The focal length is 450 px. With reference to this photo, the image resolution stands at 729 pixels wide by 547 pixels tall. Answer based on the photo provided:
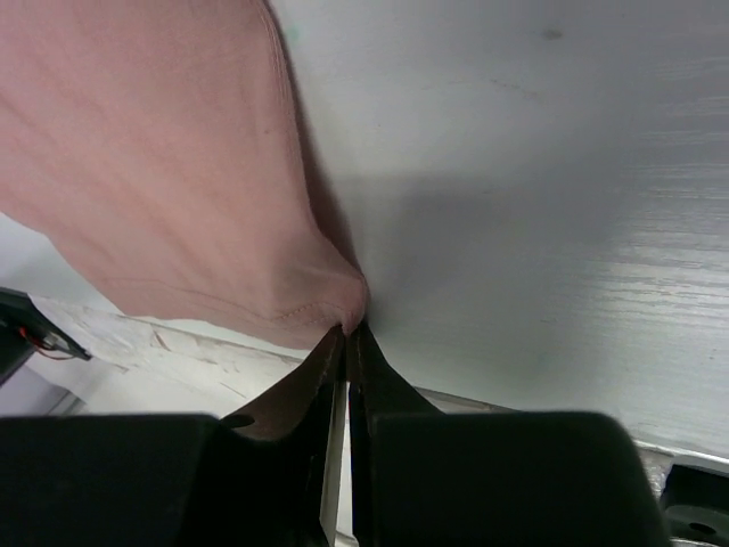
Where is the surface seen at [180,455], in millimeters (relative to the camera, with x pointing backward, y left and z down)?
(-32, 14, 13)

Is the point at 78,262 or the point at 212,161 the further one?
the point at 78,262

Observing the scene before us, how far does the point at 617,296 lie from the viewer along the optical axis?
0.095m

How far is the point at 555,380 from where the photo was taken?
0.413 ft

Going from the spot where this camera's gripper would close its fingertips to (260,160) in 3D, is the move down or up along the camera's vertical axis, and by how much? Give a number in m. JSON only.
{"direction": "up", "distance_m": 0.049}

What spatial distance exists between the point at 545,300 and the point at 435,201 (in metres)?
0.035

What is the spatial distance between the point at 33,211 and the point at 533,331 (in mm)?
217

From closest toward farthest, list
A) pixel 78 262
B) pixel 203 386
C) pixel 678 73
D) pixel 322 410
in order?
pixel 678 73
pixel 322 410
pixel 78 262
pixel 203 386

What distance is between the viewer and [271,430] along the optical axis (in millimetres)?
69

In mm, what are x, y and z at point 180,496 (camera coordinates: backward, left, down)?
(-31, 13, 15)

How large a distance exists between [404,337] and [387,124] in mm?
74

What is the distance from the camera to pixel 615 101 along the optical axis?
68 millimetres

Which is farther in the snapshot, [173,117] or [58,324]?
[58,324]

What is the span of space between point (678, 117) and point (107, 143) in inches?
5.82

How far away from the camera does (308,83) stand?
90 millimetres

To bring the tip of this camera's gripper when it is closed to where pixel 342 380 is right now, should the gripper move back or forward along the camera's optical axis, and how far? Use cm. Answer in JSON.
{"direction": "back", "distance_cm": 3.7}

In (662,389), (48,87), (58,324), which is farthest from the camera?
(58,324)

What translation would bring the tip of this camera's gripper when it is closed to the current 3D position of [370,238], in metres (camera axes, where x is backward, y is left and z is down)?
(0.033, -0.006, -0.029)

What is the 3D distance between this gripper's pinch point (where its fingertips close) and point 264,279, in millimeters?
34

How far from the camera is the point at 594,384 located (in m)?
0.120

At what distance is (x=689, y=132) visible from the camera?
6.7 centimetres

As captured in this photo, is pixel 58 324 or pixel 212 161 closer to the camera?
pixel 212 161

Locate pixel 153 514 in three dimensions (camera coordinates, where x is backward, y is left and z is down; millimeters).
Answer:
(-30, 14, 16)

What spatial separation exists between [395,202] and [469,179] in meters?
0.019

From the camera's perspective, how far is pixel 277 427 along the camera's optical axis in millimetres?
70

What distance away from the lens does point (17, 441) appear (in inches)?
1.31

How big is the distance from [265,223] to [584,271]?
0.085m
